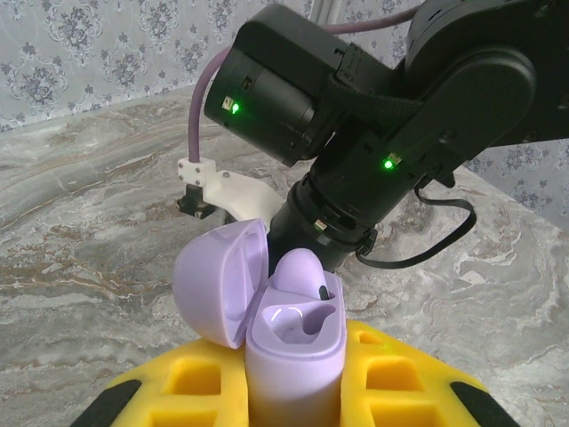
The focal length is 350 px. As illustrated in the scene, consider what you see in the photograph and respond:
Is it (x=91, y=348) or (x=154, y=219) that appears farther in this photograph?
(x=154, y=219)

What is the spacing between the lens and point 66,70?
45.3 cm

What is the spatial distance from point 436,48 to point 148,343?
0.966 feet

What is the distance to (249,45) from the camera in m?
0.169

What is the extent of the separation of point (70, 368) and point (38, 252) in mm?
122

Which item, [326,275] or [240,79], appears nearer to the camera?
[326,275]

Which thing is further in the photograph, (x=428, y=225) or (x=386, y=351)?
(x=428, y=225)

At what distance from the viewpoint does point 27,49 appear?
1.338ft

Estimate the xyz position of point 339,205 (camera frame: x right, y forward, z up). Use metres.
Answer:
(0.029, 0.204, 0.005)

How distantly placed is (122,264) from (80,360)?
0.093m

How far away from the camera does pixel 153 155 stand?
451 millimetres

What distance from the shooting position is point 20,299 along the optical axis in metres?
0.294

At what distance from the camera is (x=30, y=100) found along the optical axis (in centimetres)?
44.2

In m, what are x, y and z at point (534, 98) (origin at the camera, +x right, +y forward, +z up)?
(0.099, 0.139, 0.047)

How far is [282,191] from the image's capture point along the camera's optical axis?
459 mm

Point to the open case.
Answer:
(294, 342)

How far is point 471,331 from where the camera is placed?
37.6 centimetres

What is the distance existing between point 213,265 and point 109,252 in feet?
1.063
